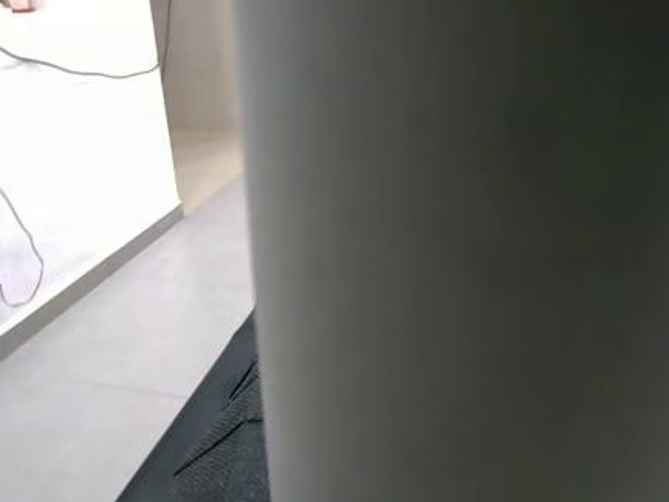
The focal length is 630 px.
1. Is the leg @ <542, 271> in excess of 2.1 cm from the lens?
yes
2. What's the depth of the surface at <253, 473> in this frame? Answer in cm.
8.2 cm from the camera.
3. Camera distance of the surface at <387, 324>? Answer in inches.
It's about 2.6 in away.
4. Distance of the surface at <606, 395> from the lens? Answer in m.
0.052 m.
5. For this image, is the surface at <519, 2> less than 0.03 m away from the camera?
no
